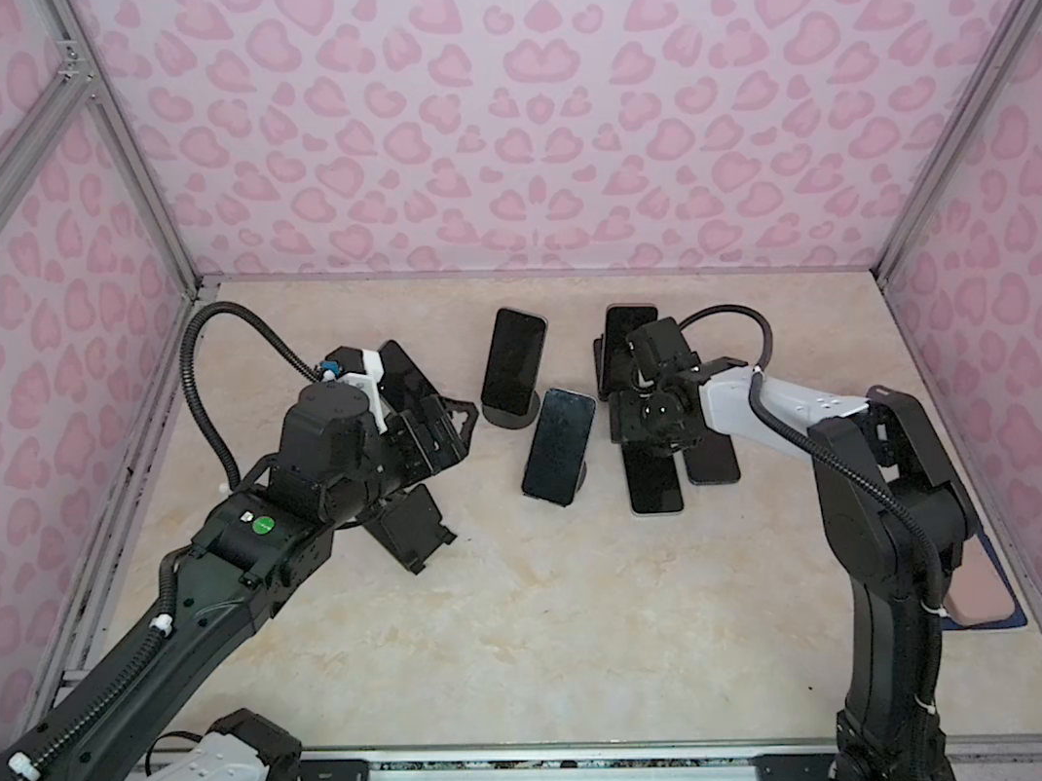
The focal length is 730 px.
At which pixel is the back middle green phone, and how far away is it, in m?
(516, 340), 0.968 m
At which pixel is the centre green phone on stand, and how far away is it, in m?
(563, 428), 0.940 m
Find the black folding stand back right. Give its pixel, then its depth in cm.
(602, 390), 107.4 cm
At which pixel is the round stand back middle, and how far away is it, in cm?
(505, 418), 103.5 cm
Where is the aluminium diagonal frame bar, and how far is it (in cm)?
(71, 96), 88.3 cm
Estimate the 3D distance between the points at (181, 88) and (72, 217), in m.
0.225
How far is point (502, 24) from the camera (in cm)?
94.4
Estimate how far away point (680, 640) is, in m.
0.857
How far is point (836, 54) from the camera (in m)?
0.976
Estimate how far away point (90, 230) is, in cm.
99.1
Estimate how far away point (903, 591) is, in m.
0.554
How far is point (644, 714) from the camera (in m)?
0.809
